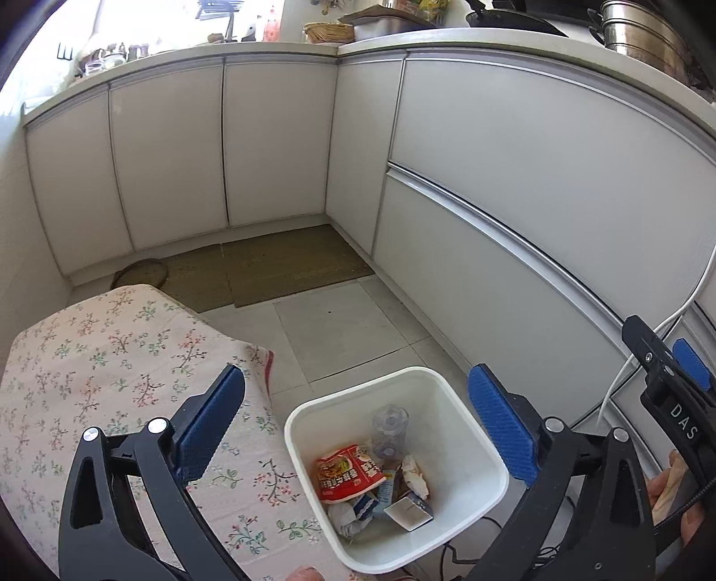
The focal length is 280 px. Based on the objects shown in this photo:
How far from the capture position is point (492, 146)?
408 mm

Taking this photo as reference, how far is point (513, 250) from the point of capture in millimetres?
433

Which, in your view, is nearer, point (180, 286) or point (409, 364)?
point (409, 364)

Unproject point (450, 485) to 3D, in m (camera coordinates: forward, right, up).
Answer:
(0.350, 0.150, -0.315)

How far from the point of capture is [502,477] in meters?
0.246

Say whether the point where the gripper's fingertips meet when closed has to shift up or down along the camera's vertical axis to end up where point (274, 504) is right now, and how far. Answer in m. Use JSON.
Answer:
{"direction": "down", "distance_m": 0.181}

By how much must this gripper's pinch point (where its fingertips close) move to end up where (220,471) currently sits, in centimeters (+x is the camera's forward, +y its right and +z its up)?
(9.5, -14.9, -16.0)

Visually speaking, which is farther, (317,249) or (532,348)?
(317,249)

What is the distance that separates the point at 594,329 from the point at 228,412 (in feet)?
1.567

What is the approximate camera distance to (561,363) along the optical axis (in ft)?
1.238

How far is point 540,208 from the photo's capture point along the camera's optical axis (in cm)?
36.4

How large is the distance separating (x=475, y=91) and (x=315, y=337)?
27.37 inches

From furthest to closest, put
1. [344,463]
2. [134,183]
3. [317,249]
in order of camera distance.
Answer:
[317,249] > [134,183] > [344,463]

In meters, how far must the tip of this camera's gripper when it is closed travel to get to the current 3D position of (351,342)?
0.608

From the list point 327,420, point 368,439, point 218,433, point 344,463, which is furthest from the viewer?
point 368,439

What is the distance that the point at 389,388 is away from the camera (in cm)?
35.9

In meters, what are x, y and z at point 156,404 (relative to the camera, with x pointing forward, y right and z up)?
(0.264, -0.260, -0.145)

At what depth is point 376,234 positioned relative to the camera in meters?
0.829

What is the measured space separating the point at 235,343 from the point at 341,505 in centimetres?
32.3

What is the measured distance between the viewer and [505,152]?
389 millimetres

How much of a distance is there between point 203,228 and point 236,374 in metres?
1.001

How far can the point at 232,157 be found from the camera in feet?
2.606

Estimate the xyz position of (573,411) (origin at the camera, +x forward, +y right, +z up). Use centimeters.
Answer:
(35.6, 39.4, -21.9)

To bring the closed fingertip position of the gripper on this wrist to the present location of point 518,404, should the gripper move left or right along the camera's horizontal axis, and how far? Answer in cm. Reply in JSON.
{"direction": "right", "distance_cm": 5.4}

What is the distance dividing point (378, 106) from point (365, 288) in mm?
572

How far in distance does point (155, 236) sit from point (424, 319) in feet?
3.201
